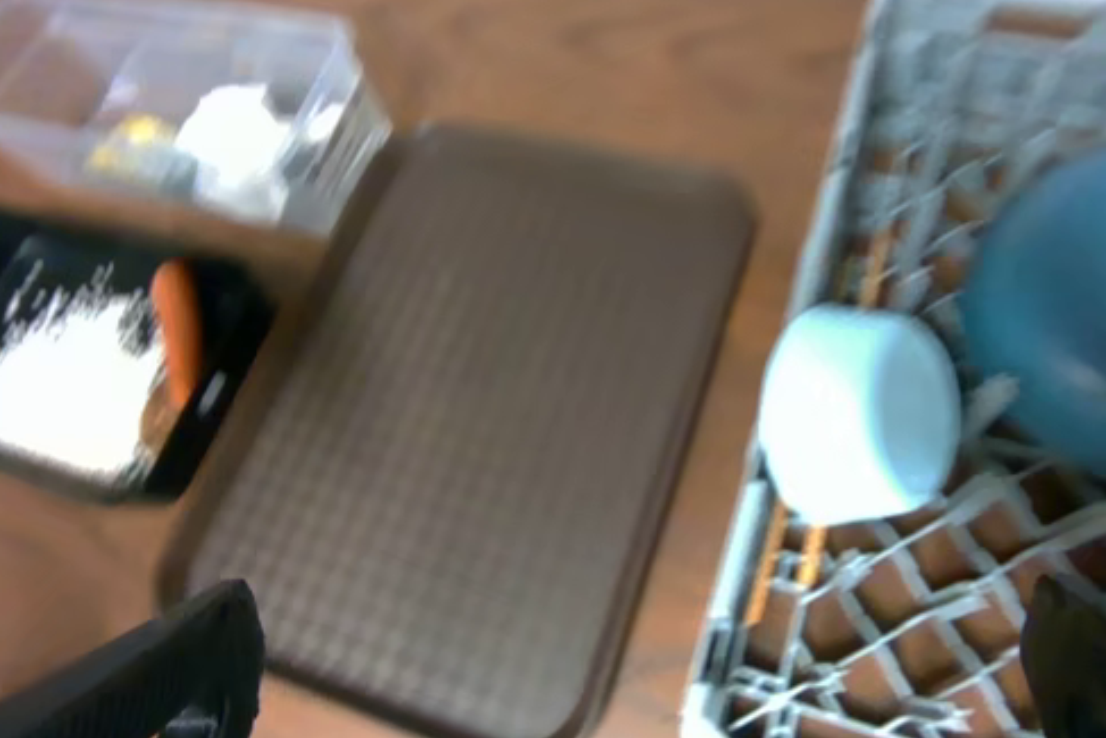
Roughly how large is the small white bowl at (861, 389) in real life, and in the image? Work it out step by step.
Actual span ~ 10.1 cm
Opposite edges: (859, 312), (859, 518)
Span in the image = 518 - 312 = 206 px
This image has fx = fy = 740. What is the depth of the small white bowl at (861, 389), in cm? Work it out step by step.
Distance from the camera = focal length * actual span / span in the image = 740 * 10.1 / 206 = 36.3 cm
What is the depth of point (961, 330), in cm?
42.7
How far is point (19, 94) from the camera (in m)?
0.59
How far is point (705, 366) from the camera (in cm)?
48.4
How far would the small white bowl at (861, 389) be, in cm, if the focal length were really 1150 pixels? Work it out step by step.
Distance from the camera = focal length * actual span / span in the image = 1150 * 10.1 / 206 = 56.4 cm
